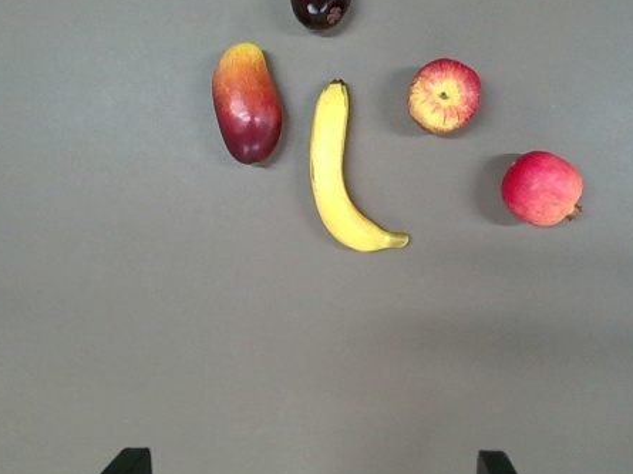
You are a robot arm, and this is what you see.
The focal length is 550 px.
Give me the range from the camera to point x=363, y=365. Measure in millimetres. Reply in plain English.
=> The distance from the camera to point x=363, y=365 is 652 mm.
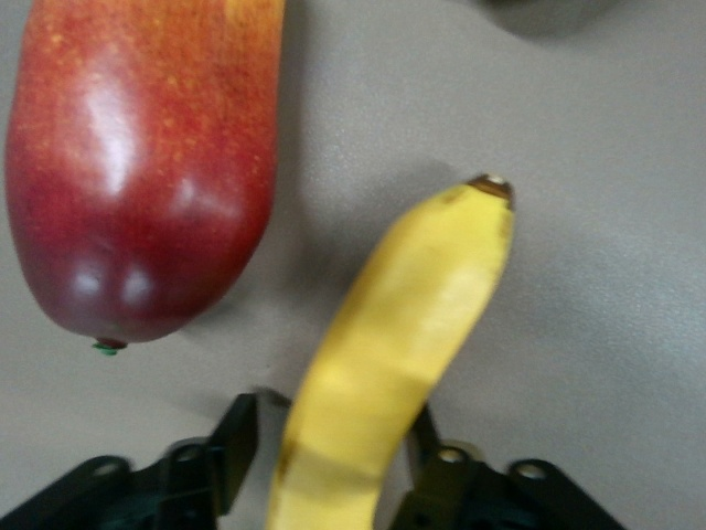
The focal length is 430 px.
Give me the range from the camera to point x=590, y=260. Measure in millimetres. Reply in plain English.
=> The distance from the camera to point x=590, y=260 is 149 mm.
